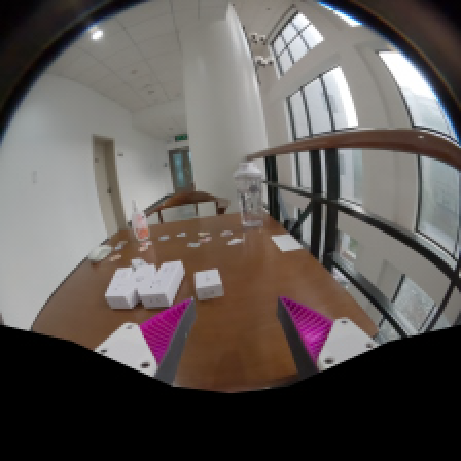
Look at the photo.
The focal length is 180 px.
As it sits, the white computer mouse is 3.3 centimetres tall.
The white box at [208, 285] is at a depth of 28.4 centimetres.
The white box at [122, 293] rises 3.4 centimetres from the tabletop.
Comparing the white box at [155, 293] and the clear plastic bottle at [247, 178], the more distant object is the clear plastic bottle.
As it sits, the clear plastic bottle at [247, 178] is 19.7 centimetres tall.
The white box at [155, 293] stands 3.4 centimetres high.
